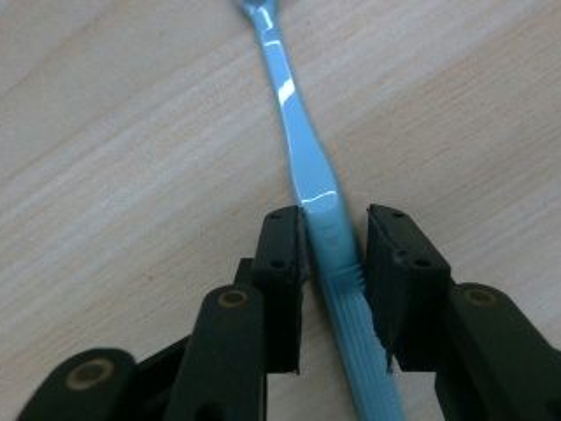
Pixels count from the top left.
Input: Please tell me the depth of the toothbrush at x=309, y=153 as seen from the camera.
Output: 4 inches
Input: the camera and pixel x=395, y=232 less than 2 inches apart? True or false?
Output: false
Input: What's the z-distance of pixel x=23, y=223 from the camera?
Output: 5 inches
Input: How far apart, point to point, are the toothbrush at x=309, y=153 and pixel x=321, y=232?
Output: 1 inch
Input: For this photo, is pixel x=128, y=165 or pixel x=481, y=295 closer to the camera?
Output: pixel x=481, y=295
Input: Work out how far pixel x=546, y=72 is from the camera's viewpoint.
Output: 4 inches
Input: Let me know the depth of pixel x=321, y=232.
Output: 4 inches
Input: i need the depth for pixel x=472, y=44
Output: 4 inches
